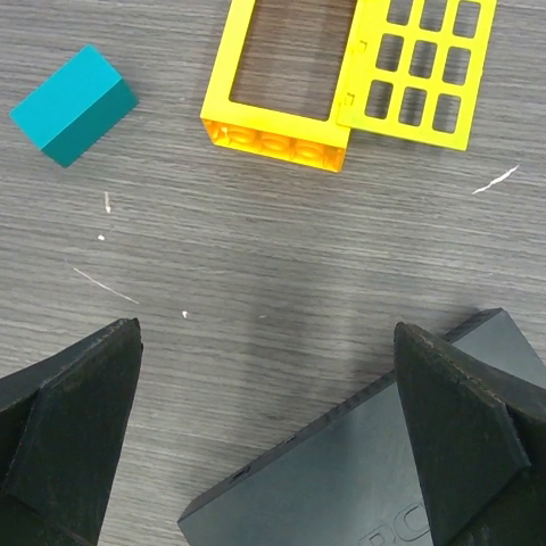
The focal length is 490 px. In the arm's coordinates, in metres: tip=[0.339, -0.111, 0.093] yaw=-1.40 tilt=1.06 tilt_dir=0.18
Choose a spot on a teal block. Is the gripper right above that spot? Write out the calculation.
Teal block: at (84, 99)
Spot straight below the gripper: (272, 346)
Gap right in the picture ~ -0.084 m
Gap up in the picture ~ 0.109 m
Picture right, in the arm's axes = (cos(yaw), sin(yaw)) = (cos(-1.40), sin(-1.40)) = (0.170, -0.985)
Picture up, in the arm's axes = (-sin(yaw), cos(yaw)) = (0.985, 0.170)
Move = gap right * picture right + gap up * picture up = -0.084 * (0.170, -0.985) + 0.109 * (0.985, 0.170) = (0.093, 0.101) m
Target = tip + move = (0.339, -0.111) + (0.093, 0.101) = (0.432, -0.010) m
Distance to move = sqrt(0.093**2 + 0.101**2) = 0.137 m
Lined up (within 0.02 m)? 0.137 >= 0.02, so no
